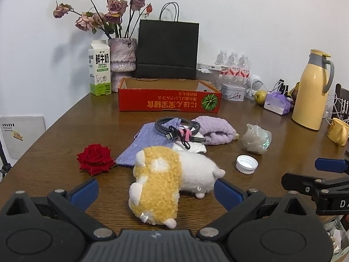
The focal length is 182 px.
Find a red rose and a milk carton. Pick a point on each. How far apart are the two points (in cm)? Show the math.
Red rose: pixel (95, 159), depth ≈ 26.9 cm
Milk carton: pixel (100, 68), depth ≈ 67.3 cm
Gap in the image plane ≈ 33.6 cm
Depth gap = 67.3 - 26.9 = 40.4 cm
Distance = √(gap in the image plane² + depth gap²) = √(33.6² + 40.4²) = 52.5 cm
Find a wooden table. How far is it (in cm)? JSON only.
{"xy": [60, 138], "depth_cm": 37.6}
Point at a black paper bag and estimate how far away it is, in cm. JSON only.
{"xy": [167, 48], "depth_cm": 69.7}
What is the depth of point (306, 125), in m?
0.53
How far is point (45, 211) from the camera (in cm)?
8.1
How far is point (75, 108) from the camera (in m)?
0.57
